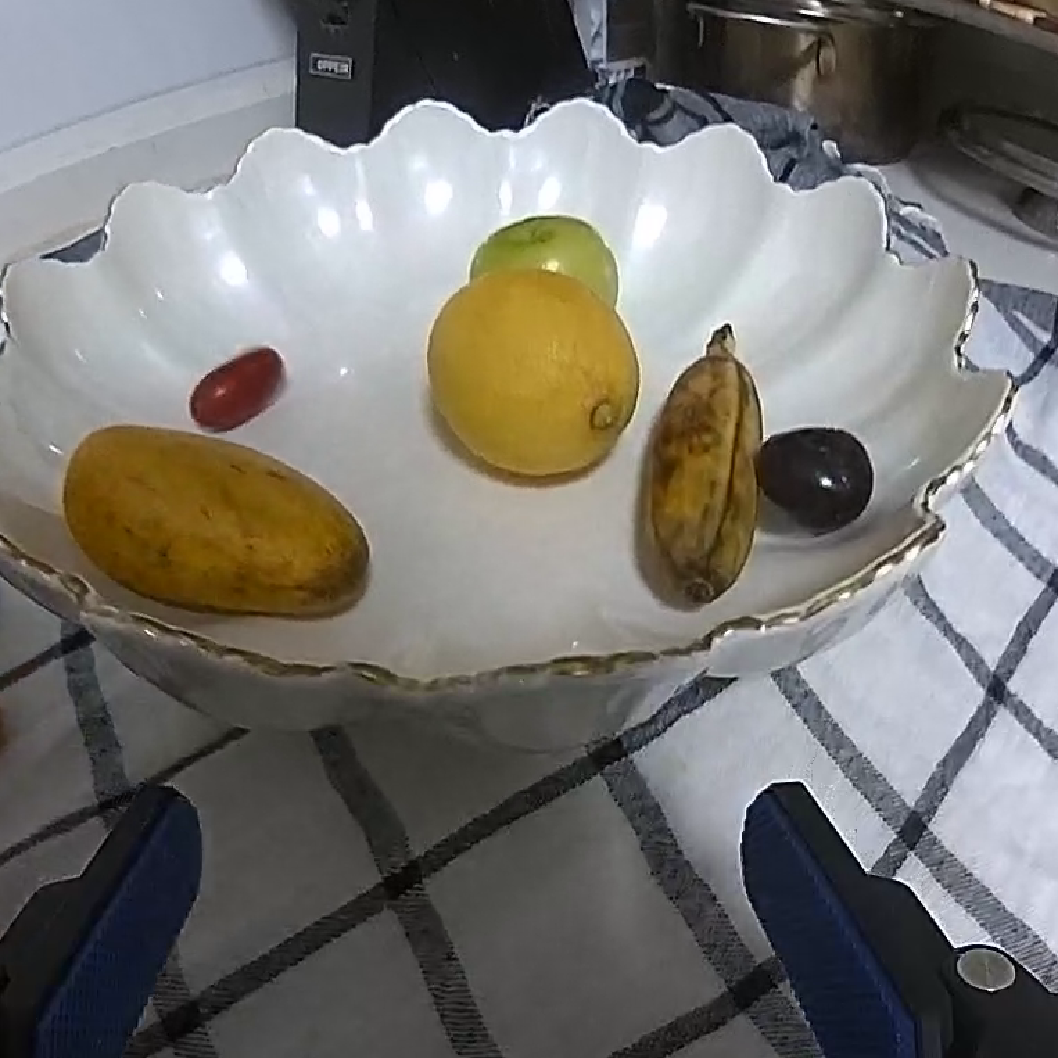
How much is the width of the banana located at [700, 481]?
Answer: 2.6 centimetres
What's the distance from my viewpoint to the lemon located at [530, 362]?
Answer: 21.1 centimetres
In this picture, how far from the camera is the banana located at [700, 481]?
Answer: 19.6 centimetres
